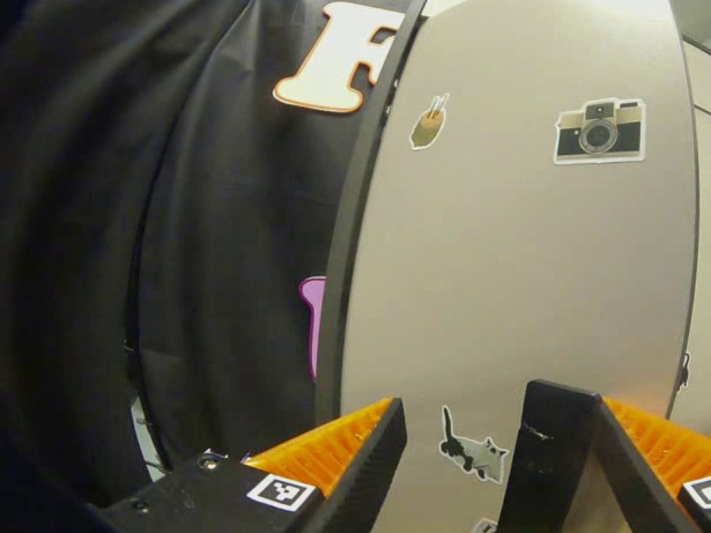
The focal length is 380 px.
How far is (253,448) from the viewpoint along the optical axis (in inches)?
28.16

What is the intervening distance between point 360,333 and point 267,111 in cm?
56.8

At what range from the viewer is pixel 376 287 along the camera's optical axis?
281mm

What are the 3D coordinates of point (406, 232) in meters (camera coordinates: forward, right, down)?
(0.260, 0.036, -0.027)

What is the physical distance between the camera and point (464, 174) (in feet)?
0.72

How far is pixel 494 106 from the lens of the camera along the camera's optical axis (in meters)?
0.21

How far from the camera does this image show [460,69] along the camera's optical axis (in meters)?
0.24

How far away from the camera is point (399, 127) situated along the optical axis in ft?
0.96

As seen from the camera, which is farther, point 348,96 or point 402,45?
point 348,96

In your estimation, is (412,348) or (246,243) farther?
(246,243)

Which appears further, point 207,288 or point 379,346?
point 207,288

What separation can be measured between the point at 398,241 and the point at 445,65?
6.68 inches

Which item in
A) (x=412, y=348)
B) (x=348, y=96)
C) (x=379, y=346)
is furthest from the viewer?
(x=348, y=96)

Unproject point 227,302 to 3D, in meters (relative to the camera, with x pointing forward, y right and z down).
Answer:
(0.694, -0.256, 0.079)

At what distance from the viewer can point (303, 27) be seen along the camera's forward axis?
0.65 metres

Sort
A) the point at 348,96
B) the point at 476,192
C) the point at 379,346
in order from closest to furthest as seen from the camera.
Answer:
the point at 476,192 < the point at 379,346 < the point at 348,96

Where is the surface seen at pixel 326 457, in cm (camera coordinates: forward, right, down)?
(11.0, -1.6, 7.1)

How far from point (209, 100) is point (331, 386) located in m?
0.66

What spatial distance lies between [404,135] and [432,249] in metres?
0.12

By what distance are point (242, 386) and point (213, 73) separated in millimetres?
704

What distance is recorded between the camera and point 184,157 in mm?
652

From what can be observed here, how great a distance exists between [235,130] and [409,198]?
55.1 cm

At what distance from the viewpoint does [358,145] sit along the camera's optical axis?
1.027ft
